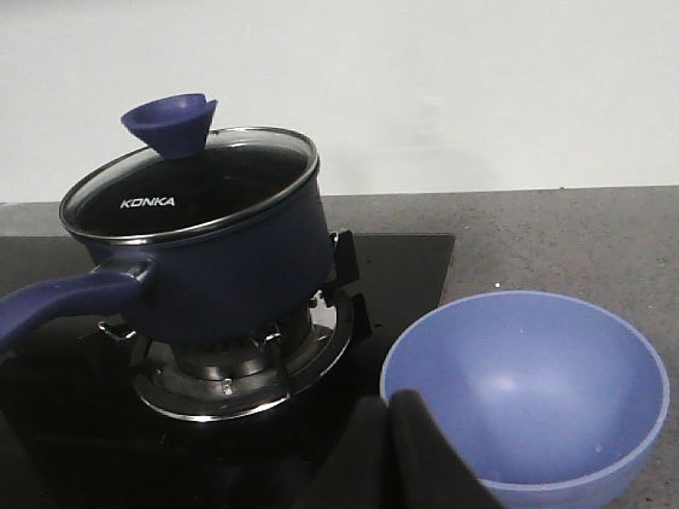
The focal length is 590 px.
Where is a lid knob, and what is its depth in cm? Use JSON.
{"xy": [173, 123], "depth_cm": 38.0}
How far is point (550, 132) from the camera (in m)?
0.614
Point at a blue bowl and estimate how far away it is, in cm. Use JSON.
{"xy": [548, 392], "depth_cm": 37.3}
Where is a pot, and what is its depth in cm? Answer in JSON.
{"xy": [202, 226], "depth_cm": 34.3}
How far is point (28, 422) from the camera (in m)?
0.446
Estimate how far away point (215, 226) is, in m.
0.345
